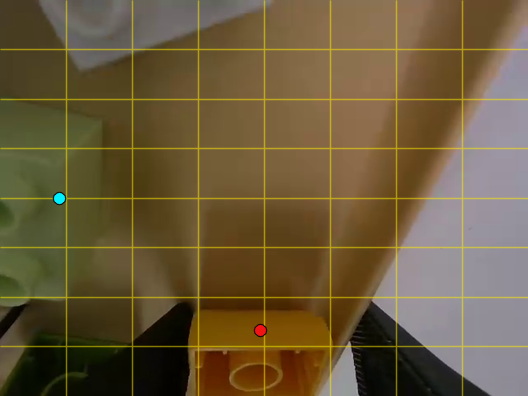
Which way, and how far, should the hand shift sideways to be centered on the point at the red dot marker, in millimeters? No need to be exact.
Left by 3 mm.
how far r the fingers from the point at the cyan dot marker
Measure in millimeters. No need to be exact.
67 mm.
